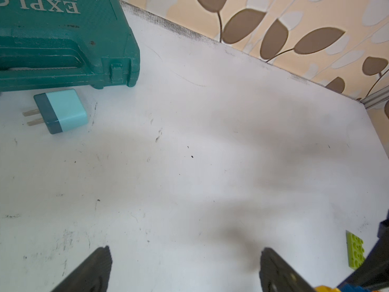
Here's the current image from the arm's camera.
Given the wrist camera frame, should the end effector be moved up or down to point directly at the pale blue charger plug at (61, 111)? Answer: up
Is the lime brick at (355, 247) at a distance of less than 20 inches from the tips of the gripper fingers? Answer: yes
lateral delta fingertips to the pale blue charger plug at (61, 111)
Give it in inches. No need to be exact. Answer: left: 6
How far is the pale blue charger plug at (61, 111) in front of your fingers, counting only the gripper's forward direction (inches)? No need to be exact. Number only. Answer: 6
